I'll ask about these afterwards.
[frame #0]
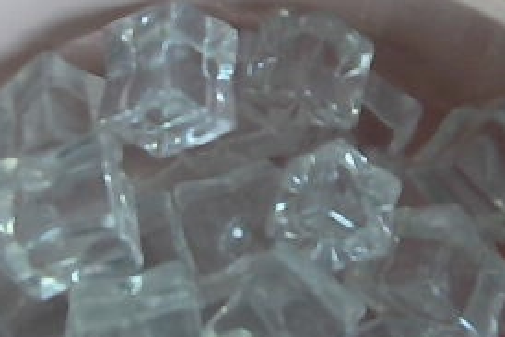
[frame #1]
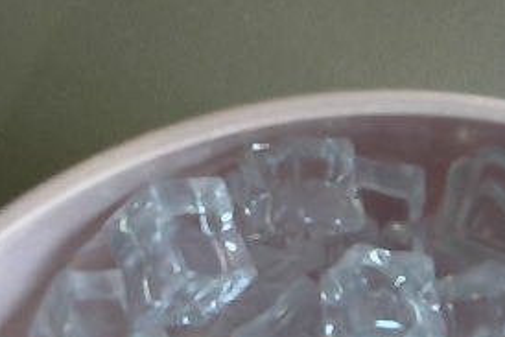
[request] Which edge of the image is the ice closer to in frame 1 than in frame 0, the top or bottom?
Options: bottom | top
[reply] bottom
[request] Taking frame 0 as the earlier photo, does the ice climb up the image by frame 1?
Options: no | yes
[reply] no
